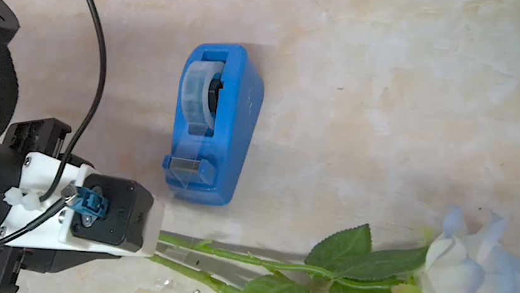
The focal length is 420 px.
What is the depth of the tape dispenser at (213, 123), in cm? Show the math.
True span: about 12.3 cm
Edges: (197, 202), (231, 44)
Span in pixels = sqrt((231 - 197)^2 + (202 - 44)^2) = 162 px
Depth = focal length * true span / span in pixels = 420 * 12.3 / 162 = 31.9 cm
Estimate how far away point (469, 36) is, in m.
0.340
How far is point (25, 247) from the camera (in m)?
0.252
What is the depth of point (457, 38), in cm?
34.3
